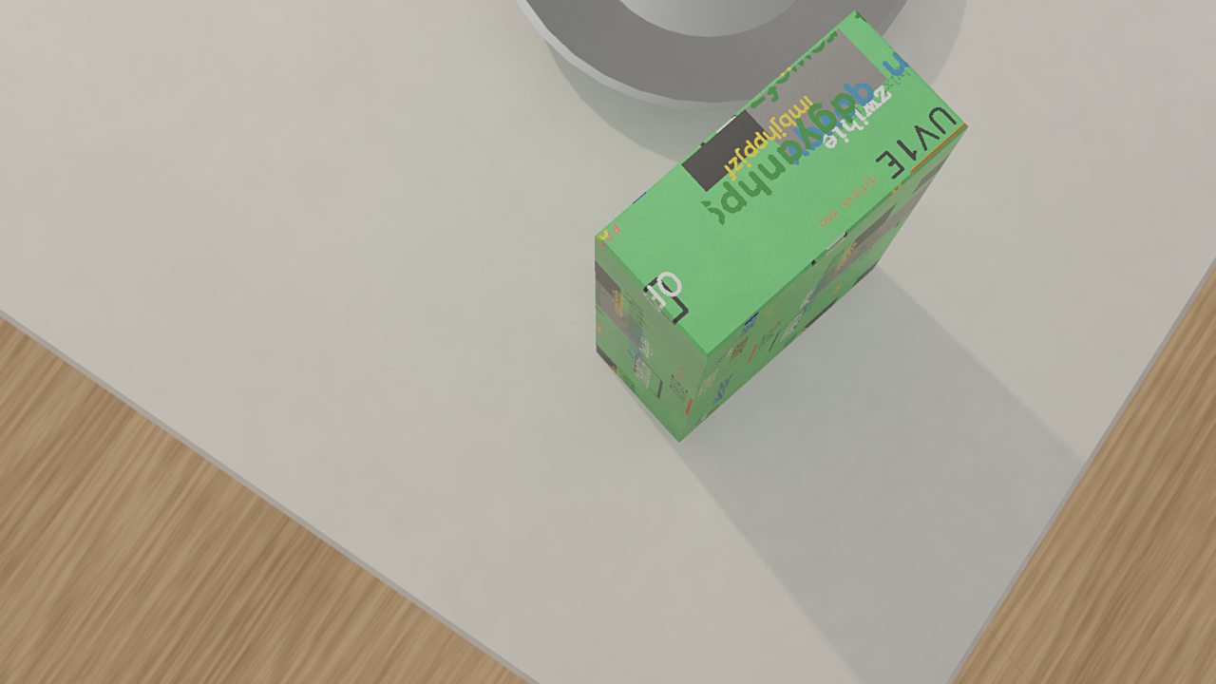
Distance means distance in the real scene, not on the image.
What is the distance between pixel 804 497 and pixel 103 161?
264 mm

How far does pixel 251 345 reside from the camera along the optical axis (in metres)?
0.61

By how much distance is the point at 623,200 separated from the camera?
616 mm

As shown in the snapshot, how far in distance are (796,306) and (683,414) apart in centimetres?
5.7

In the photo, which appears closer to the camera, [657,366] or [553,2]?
[657,366]

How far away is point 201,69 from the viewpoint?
0.62 meters

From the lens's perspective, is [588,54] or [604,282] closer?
[604,282]

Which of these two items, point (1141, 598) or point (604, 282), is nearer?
point (604, 282)

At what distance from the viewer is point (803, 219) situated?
44.7 cm

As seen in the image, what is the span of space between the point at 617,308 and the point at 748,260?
6.3 cm

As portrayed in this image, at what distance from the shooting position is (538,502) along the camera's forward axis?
59.7 cm

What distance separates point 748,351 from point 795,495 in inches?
3.98

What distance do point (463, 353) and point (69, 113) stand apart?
0.16 m

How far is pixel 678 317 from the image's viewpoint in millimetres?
443

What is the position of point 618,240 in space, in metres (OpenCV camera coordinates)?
(0.003, -0.025, 0.446)

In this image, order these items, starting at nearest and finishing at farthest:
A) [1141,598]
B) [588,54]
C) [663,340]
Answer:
[663,340] → [588,54] → [1141,598]

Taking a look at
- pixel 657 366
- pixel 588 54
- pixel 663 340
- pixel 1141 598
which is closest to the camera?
pixel 663 340

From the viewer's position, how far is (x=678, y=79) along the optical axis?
1.989ft

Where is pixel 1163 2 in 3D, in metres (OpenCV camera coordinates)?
(0.193, -0.118, 0.629)

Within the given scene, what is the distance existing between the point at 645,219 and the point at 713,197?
0.02 meters

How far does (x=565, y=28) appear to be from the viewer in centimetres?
60.6

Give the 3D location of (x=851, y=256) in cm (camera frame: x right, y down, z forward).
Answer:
(6.9, -2.4, 50.9)

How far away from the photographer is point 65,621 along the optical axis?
119.0cm
